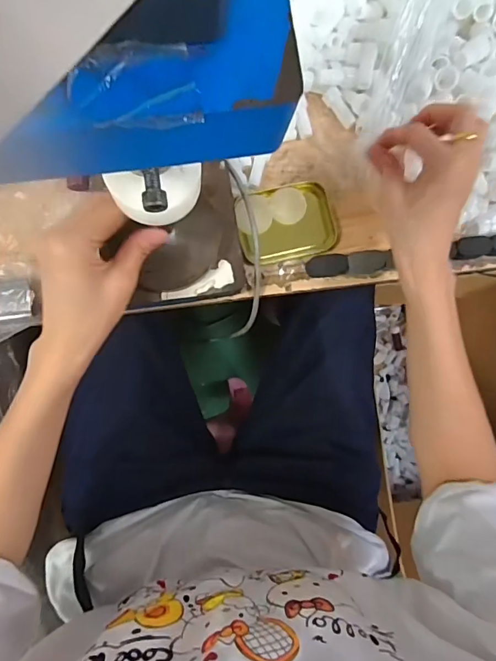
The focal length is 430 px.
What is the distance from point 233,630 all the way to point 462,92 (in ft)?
1.60

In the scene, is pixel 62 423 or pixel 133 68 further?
pixel 62 423

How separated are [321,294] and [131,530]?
36.5 centimetres

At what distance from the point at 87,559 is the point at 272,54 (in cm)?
51.4

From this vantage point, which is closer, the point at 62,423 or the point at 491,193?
the point at 62,423

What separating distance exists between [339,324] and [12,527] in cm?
41.8

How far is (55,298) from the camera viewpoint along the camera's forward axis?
305 millimetres

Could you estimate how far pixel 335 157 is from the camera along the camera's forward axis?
0.42 m

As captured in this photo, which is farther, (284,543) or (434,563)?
(284,543)

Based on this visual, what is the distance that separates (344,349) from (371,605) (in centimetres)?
31.2

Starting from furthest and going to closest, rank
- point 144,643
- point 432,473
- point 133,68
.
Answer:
point 432,473, point 144,643, point 133,68

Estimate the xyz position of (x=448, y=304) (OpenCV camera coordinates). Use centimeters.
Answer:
(16.8, -2.2, 36.4)

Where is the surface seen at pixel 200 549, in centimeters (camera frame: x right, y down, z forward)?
(-5.0, 22.9, 45.3)

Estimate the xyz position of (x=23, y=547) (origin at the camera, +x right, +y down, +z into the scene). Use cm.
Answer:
(-19.2, 18.6, 37.0)

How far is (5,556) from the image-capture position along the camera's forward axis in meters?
0.35

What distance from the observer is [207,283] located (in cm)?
38.4

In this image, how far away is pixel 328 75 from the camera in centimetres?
43.2

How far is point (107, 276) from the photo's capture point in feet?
1.01

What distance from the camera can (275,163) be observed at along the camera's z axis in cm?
43.1

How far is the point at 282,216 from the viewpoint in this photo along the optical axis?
1.389 feet

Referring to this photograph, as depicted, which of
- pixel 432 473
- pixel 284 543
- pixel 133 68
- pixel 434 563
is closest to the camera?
pixel 133 68

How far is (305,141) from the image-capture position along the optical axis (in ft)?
1.43

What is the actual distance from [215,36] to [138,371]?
458mm
